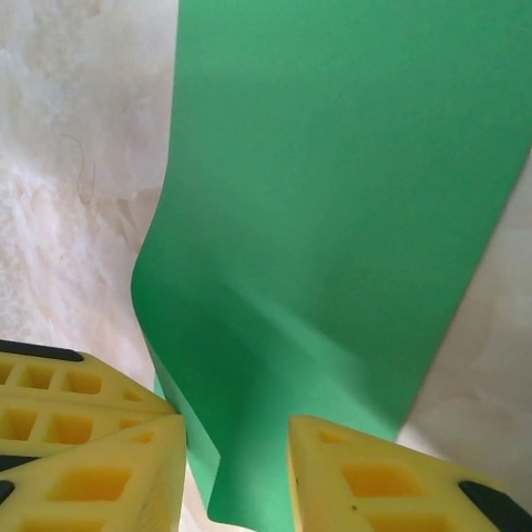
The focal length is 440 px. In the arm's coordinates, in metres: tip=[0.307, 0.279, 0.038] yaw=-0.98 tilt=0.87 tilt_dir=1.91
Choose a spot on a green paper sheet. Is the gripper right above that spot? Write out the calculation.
Green paper sheet: pixel (351, 135)
Going straight down, the gripper lands at: (320, 389)
Gap right in the image ≈ 0.007 m
Gap up in the image ≈ 0.063 m
Image right, in the arm's axes = (cos(yaw), sin(yaw)) = (cos(-0.98), sin(-0.98)) = (0.557, -0.830)
Image up, in the arm's axes = (-sin(yaw), cos(yaw)) = (0.830, 0.557)
Move = gap right × image right + gap up × image up = 0.007 × (0.557, -0.830) + 0.063 × (0.830, 0.557) = (0.056, 0.029) m
Goal = tip + move = (0.307, 0.279) + (0.056, 0.029) = (0.363, 0.308) m
Distance to move = √(0.056² + 0.029²) = 0.063 m
Lined up (within 0.02 m)? 0.063 ≥ 0.02, so no
